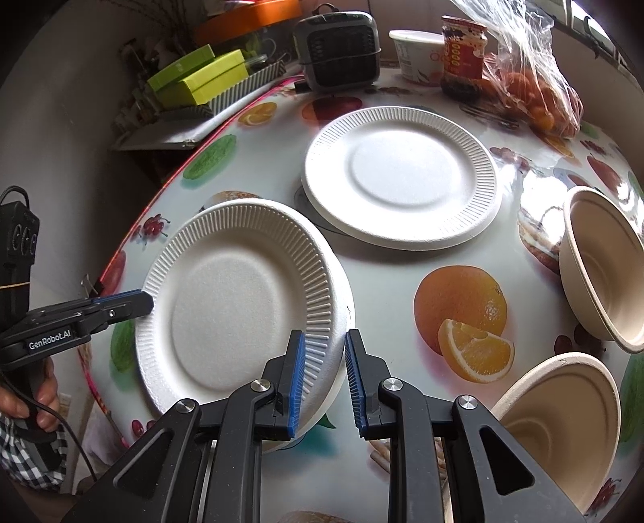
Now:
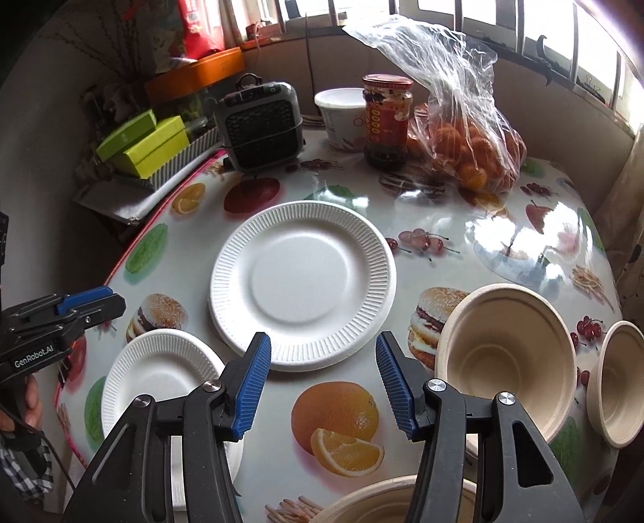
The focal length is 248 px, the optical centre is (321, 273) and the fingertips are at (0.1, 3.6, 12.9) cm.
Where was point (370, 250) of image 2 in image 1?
[472, 151]
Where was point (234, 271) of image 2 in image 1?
[330, 158]
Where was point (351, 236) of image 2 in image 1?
[450, 139]
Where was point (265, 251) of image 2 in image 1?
[364, 143]
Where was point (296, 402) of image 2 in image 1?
[419, 286]
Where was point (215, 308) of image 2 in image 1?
[311, 188]
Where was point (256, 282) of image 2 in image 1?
[357, 168]
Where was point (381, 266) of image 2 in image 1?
[485, 164]
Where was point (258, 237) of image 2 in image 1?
[354, 131]
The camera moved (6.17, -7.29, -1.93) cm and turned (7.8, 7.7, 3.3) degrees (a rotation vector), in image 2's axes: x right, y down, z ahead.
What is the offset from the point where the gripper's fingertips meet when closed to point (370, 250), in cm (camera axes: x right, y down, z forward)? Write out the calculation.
In image 1: (472, 151)
Lens distortion: too large to triangulate
Depth by eye ≈ 23.1 cm
Right of the camera = (x - centre x) · depth / focal length = (370 - 321) · 23.1 / 248 = 4.6 cm
Down from the camera = (y - centre y) · depth / focal length = (250 - 273) · 23.1 / 248 = -2.1 cm
From the fingertips = (right, down, depth) - fingertips = (4.6, -2.1, 23.1) - (0.1, 3.6, 12.9) = (4.5, -5.7, 10.2) cm
Would closing now pinch that exact spot? no
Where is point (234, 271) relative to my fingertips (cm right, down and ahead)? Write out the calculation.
In image 1: (330, 158)
Lens distortion: too large to triangulate
Depth by eye ≈ 23.7 cm
Right of the camera ≈ -8.7 cm
Down from the camera ≈ -0.2 cm
From the fingertips = (right, down, depth) - fingertips = (-8.7, -0.2, 23.7) - (0.1, 3.6, 12.9) = (-8.8, -3.8, 10.8) cm
Would closing now pinch that exact spot? no
